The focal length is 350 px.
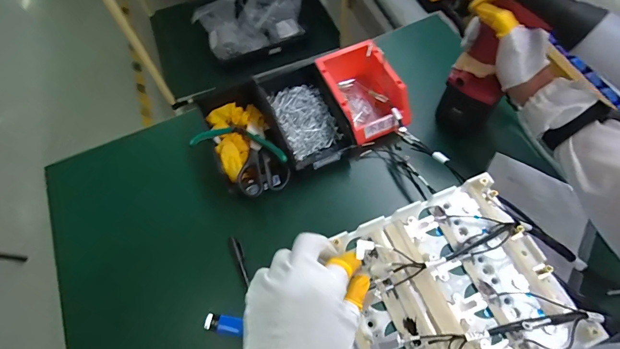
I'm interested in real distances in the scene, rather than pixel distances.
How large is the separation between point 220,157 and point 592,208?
0.495 m

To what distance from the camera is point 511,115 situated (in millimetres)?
602

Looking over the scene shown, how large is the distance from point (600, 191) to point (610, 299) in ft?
0.568

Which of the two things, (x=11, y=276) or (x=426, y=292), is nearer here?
(x=426, y=292)

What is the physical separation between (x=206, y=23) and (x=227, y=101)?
1.120 metres

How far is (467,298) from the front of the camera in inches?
12.92

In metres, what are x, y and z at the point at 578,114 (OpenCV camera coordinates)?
(0.311, -0.069, 0.401)

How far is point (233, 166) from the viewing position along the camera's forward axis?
53.7cm

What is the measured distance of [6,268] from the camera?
127.7cm

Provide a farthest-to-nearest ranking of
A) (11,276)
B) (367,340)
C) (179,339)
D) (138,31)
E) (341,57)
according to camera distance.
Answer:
1. (138,31)
2. (11,276)
3. (341,57)
4. (179,339)
5. (367,340)

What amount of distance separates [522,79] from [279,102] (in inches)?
14.07

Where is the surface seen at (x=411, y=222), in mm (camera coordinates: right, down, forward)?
(107, 51, 363)

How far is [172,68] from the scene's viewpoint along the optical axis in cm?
152.5

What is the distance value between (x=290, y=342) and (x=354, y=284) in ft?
0.298

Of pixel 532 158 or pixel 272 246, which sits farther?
pixel 532 158

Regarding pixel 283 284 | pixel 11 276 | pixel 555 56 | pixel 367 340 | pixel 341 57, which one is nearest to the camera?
pixel 283 284

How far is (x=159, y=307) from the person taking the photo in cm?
57.1

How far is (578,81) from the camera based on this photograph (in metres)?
0.416

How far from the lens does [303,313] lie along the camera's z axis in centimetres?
24.4

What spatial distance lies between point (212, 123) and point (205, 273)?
0.900 ft

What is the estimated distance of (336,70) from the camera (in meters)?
0.650

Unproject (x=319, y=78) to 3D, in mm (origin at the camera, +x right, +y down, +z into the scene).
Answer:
(16, -159, 574)
